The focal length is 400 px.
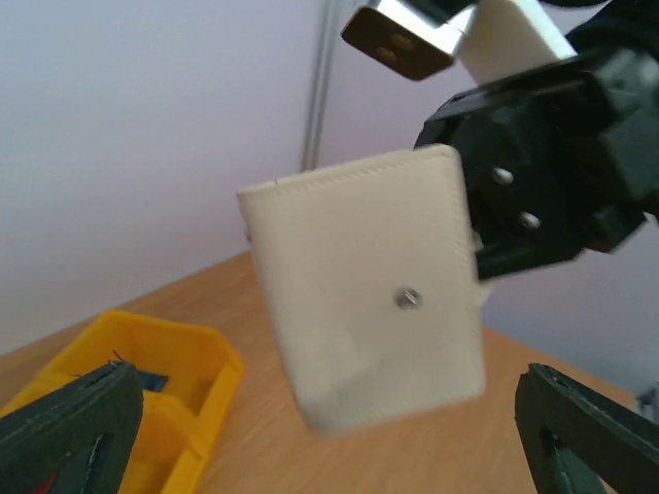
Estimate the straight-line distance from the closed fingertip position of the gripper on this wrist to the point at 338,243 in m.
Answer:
0.058

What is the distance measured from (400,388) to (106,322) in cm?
43.5

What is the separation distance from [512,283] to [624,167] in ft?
2.134

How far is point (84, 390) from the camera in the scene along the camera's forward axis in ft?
0.253

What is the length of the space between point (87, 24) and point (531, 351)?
782 millimetres

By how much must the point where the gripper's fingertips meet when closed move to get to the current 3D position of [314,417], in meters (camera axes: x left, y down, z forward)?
(0.005, 0.035, 0.063)

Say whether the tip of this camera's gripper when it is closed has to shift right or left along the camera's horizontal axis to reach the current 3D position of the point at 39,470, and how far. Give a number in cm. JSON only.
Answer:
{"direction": "left", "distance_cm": 4.6}

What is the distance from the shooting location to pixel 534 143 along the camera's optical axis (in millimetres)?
142

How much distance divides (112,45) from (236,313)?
40.4 cm

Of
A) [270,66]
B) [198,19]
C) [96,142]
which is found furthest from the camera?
[270,66]

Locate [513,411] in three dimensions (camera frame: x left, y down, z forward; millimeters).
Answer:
(-256, 229, 548)

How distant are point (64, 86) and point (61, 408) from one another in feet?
1.640

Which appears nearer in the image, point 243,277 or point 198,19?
point 198,19

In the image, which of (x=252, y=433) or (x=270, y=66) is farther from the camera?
(x=270, y=66)

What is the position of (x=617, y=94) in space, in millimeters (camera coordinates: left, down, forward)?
(-87, -45, 120)

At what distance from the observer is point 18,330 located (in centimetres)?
50.9

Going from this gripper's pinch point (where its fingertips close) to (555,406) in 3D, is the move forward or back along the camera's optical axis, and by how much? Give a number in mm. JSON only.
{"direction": "back", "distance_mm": 17}

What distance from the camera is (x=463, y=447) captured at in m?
0.484

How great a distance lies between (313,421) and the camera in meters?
0.159

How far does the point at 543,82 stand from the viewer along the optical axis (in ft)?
0.467

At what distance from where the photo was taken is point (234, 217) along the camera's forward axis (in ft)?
2.536

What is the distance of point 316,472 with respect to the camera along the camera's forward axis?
0.426m

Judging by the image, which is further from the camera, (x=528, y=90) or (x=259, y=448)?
(x=259, y=448)

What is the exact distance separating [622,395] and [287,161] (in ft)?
2.326

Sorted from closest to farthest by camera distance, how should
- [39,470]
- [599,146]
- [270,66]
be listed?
1. [39,470]
2. [599,146]
3. [270,66]

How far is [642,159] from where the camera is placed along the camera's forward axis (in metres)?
0.125

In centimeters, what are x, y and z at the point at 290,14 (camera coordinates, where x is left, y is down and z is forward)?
(6.2, -40.0, 69.8)
